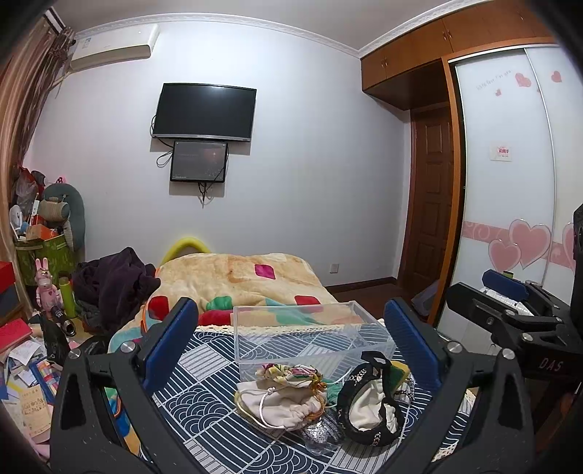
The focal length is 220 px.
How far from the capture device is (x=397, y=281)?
7.696ft

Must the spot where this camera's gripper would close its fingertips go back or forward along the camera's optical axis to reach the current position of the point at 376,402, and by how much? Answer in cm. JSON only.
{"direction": "forward", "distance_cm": 9.5}

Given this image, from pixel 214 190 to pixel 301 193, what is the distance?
2.252ft

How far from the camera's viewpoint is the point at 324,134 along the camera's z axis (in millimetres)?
1768

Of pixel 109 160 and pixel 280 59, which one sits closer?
pixel 109 160

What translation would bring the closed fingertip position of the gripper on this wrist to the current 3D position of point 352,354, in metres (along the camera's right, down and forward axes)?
(0.090, 0.140, 0.158)

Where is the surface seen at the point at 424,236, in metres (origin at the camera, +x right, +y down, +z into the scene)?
(1.345, 0.010, 2.001)

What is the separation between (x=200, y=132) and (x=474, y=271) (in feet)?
6.509

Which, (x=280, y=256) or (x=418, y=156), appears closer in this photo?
(x=280, y=256)

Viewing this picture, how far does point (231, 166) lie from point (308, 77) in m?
1.054

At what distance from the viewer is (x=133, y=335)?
488 millimetres

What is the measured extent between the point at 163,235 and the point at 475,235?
6.803ft

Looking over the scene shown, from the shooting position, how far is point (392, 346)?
0.304 m

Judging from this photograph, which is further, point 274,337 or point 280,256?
point 280,256

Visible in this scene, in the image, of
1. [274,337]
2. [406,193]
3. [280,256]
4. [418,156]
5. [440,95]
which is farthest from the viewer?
[406,193]

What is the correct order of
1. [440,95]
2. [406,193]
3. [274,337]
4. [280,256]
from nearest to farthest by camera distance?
1. [274,337]
2. [280,256]
3. [440,95]
4. [406,193]

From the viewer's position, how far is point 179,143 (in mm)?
1298

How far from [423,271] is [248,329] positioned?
2.130 m

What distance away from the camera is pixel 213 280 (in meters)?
0.793

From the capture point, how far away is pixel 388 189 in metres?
2.155

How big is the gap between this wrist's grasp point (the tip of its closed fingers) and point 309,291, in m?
0.742

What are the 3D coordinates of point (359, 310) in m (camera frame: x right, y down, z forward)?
(0.137, 0.154, 0.428)

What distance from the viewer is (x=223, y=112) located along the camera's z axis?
1370 mm

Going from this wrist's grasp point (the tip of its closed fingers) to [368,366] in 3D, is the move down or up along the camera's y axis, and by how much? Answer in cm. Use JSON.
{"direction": "down", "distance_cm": 13.6}

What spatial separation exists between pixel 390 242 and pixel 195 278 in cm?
209.5

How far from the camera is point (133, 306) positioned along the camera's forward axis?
1.963 ft

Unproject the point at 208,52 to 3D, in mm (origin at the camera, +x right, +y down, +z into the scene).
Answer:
(-665, -1465, 1253)
